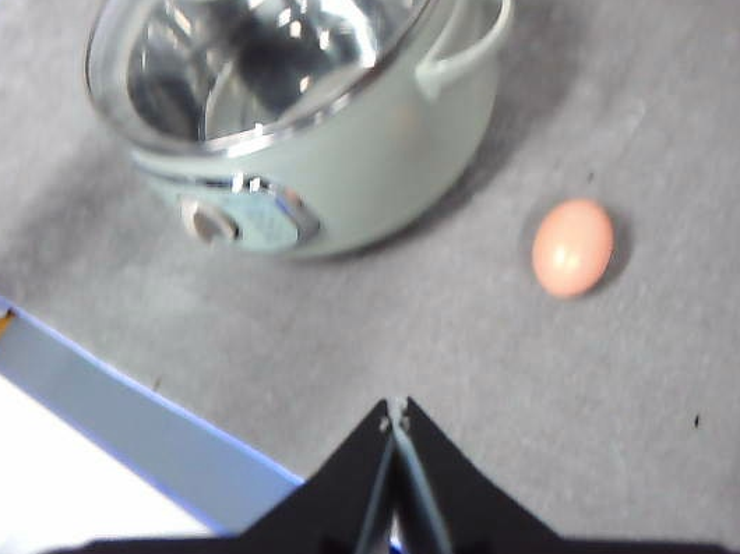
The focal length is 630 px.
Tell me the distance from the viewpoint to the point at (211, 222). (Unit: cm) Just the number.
38

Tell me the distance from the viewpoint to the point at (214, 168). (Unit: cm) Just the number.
34

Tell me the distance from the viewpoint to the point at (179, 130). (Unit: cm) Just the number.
47

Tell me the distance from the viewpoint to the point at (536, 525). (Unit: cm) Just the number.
8

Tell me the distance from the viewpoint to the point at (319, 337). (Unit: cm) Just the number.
42

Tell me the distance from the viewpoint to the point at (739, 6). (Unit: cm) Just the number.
42

